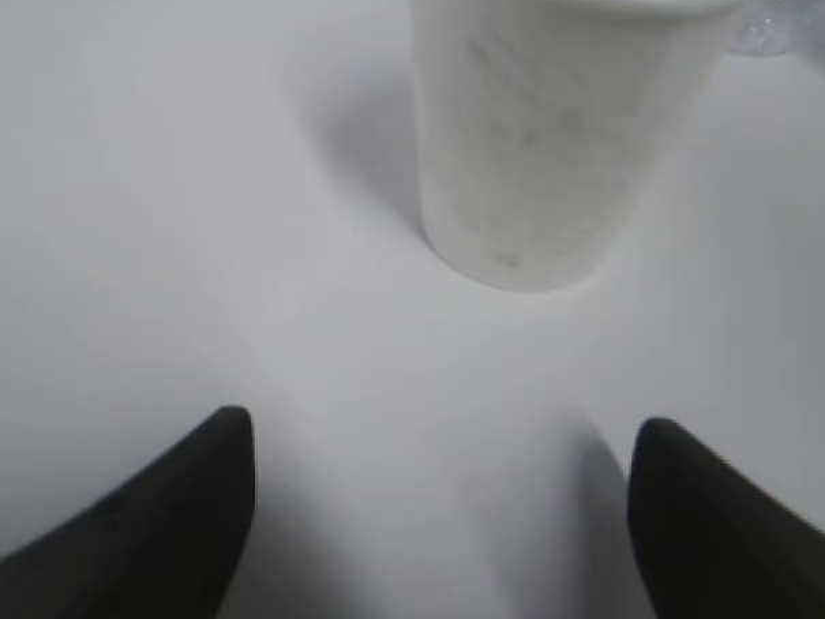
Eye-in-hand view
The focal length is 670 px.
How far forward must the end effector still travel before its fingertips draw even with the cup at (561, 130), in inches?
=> 0.7 inches
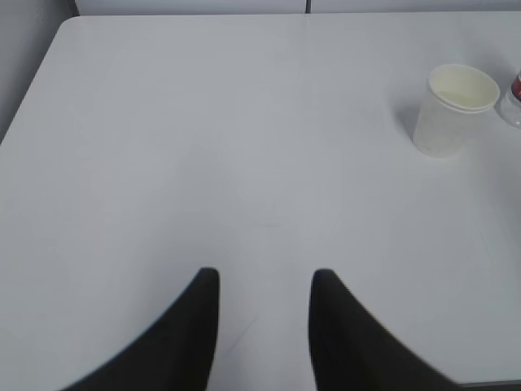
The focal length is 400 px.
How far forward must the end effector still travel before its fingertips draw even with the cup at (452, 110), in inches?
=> 11.9 inches
